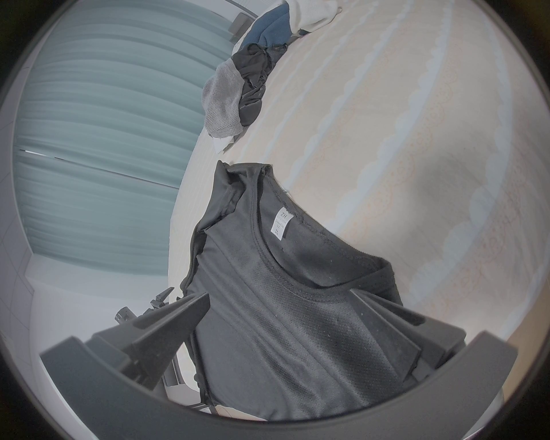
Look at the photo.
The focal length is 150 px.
By how much does the camera's distance to the surface at (x=184, y=182) exceed its distance to the surface at (x=325, y=310)?
(A) 948 mm
(B) 2024 mm
Answer:
(A)
Where along the depth axis is the surface at (x=296, y=115), counting from the camera?
(A) 179 mm
(B) 283 mm
(C) 448 mm
Answer:
(A)
camera to the surface at (x=274, y=254) distance pls
(A) 314 mm
(B) 614 mm
(C) 1202 mm
(D) 160 mm
Answer:
(D)
Distance of the surface at (x=381, y=170) from camera < 190 mm?
(A) No
(B) Yes
Answer:
(B)
Between the surface at (x=274, y=254) and the surface at (x=296, y=115), how far is it?
(A) 98 mm
(B) 186 mm
(C) 352 mm
Answer:
(B)
whats closer to the camera the surface at (x=335, y=139) or the surface at (x=157, y=168)
(A) the surface at (x=335, y=139)
(B) the surface at (x=157, y=168)
Answer:
(A)
